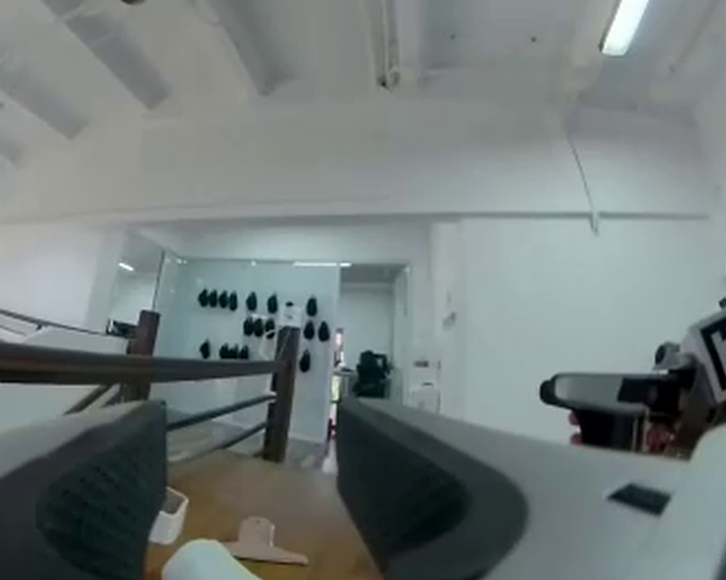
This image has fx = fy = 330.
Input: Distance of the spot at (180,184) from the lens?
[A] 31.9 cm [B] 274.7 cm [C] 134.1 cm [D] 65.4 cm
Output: B
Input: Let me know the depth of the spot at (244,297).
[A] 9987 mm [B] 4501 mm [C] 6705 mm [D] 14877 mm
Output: B
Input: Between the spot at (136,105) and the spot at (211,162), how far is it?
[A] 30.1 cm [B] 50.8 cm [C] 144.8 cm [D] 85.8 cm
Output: C
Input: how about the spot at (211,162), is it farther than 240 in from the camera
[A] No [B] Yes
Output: A
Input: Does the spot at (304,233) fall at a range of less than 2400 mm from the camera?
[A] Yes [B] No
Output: B
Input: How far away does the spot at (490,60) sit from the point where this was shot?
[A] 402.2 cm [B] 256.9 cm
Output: B
